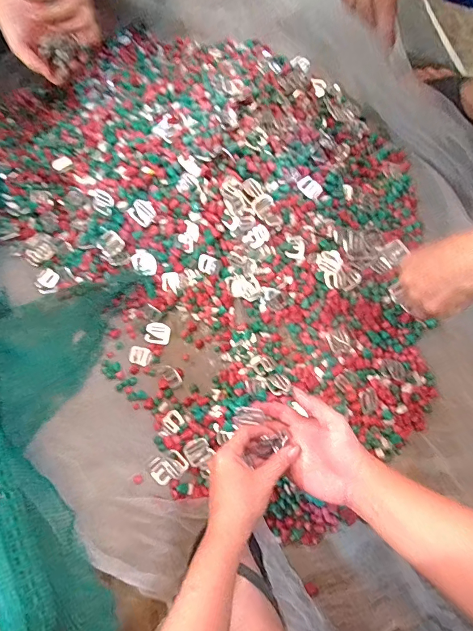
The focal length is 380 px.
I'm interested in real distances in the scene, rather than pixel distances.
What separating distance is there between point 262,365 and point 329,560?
267 mm

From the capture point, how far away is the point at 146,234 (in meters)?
0.59

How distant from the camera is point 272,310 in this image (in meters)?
0.59

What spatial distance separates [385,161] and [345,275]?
0.773 ft

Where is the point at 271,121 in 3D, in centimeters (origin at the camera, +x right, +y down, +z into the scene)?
(5.6, -30.5, 60.4)

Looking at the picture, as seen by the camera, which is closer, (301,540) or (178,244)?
(301,540)

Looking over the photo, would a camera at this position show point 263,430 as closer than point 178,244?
Yes

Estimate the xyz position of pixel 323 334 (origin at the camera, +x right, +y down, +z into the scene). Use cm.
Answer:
(13.0, 2.8, 57.3)

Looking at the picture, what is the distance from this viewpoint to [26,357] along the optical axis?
1.827ft

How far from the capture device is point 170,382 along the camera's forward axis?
0.57 meters

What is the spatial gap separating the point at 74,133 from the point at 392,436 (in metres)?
0.66

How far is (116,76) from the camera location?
0.68 metres

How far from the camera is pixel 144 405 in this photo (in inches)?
21.81

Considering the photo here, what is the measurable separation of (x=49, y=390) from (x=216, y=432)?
24.9cm

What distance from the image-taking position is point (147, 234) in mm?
590

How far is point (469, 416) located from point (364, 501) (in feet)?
0.90

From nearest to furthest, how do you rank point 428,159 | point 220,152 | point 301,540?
point 301,540
point 220,152
point 428,159

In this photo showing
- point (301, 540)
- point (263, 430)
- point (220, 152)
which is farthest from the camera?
point (220, 152)

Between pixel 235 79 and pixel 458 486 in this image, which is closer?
pixel 458 486

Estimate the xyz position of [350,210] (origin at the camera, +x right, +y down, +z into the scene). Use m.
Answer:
(0.186, -0.171, 0.624)

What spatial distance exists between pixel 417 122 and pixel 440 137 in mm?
51

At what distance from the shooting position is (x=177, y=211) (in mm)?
585

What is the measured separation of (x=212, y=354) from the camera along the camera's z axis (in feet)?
1.90
